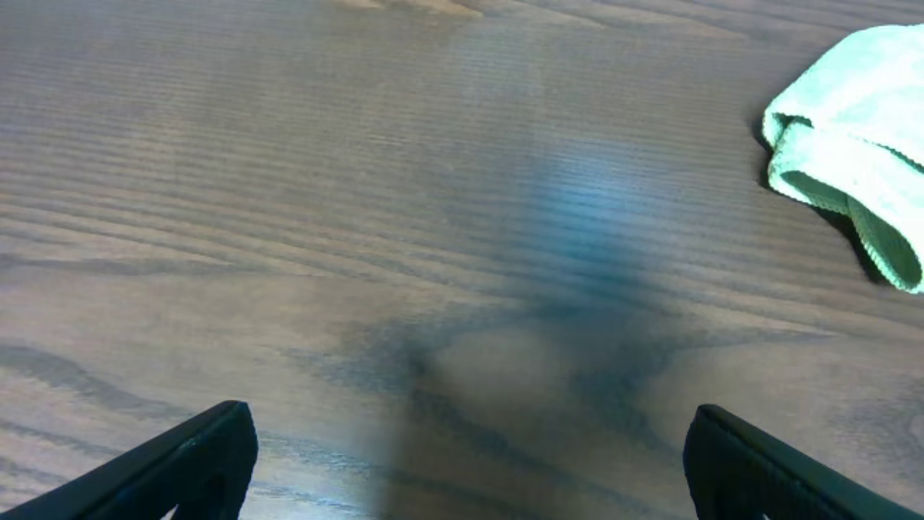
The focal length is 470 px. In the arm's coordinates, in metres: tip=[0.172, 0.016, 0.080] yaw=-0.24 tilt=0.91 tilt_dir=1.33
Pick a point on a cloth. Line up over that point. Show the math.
Cloth: at (845, 117)
Going straight down, the gripper lands at: (462, 455)
Gap right in the image ≈ 0.187 m
Gap up in the image ≈ 0.154 m
Image right, in the arm's axes = (cos(yaw), sin(yaw)) = (cos(-0.24), sin(-0.24)) = (0.971, -0.238)
Image up, in the arm's axes = (-sin(yaw), cos(yaw)) = (0.238, 0.971)
Move = gap right × image right + gap up × image up = 0.187 × (0.971, -0.238) + 0.154 × (0.238, 0.971) = (0.218, 0.105) m
New position = tip + move = (0.172, 0.016) + (0.218, 0.105) = (0.390, 0.121) m
Length of the move = √(0.218² + 0.105²) = 0.242 m
Lined up already (within 0.02 m)? 0.242 ≥ 0.02, so no
